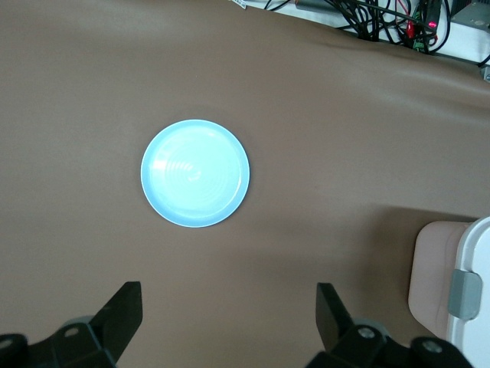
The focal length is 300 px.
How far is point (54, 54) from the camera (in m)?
0.51
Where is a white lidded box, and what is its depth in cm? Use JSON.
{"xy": [459, 284], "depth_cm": 41.1}
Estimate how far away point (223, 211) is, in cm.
52.2
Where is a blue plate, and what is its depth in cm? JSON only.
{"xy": [195, 174], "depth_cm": 52.2}
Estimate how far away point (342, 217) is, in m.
0.55
